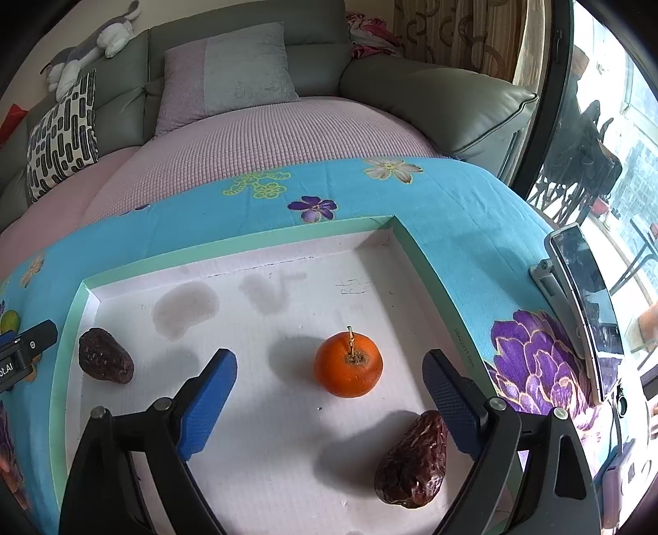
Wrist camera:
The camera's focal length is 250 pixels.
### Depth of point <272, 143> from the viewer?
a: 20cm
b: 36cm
b

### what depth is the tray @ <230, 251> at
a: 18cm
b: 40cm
a

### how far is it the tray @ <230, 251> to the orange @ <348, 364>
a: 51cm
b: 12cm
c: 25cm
b

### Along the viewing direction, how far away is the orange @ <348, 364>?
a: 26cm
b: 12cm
b

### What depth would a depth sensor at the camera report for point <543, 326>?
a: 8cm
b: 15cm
b

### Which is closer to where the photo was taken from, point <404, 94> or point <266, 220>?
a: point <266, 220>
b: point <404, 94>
a

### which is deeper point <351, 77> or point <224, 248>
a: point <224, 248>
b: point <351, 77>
b

